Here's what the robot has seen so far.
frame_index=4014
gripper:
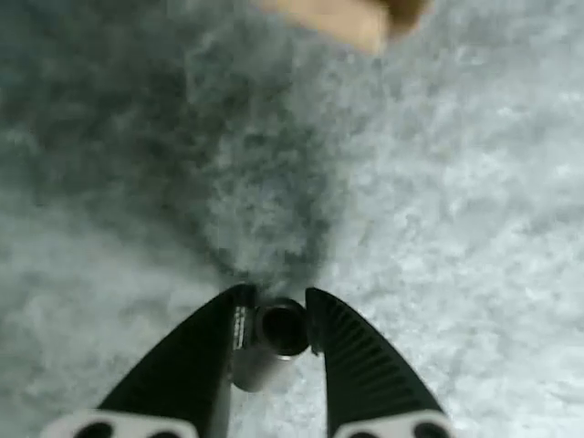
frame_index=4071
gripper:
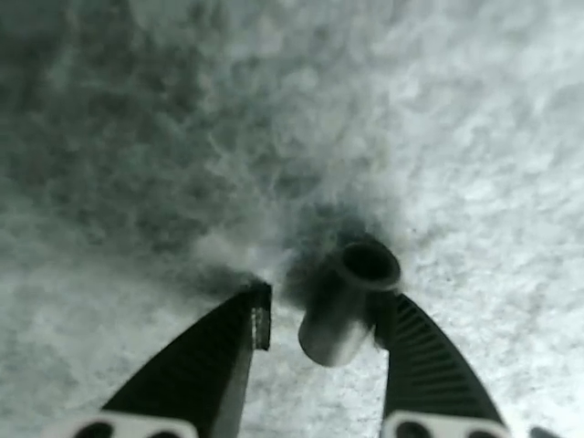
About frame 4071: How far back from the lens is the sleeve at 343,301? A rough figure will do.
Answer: Roughly 4 in.
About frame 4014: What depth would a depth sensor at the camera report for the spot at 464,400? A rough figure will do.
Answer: Roughly 6 in.
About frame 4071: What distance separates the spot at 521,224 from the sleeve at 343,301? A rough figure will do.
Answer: Roughly 2 in.
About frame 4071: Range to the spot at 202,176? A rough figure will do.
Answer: Roughly 4 in.
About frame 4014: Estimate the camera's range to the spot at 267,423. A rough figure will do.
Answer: Roughly 7 in.
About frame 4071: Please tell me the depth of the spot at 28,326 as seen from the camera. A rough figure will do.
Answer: Roughly 5 in.
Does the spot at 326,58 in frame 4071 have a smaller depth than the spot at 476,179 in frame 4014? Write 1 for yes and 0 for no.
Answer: 1
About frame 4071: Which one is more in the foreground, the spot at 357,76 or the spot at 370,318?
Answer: The spot at 357,76.
